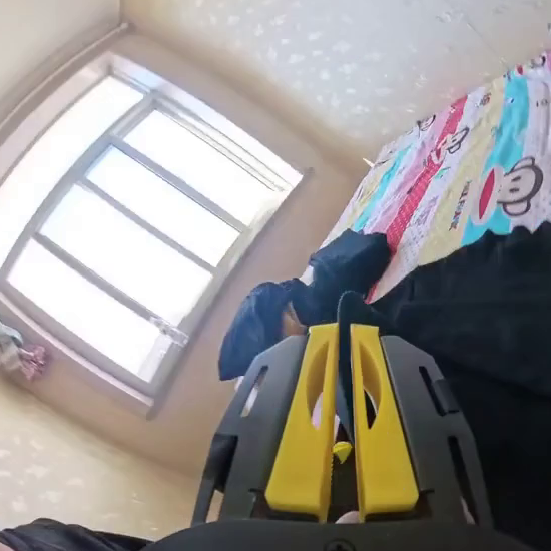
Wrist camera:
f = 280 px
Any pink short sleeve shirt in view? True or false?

false

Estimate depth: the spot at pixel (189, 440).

About 1.51 m from the camera.

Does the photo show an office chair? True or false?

false

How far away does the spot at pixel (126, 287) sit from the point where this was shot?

It's roughly 1.74 m from the lens.

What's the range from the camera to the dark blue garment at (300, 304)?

Around 0.81 m.

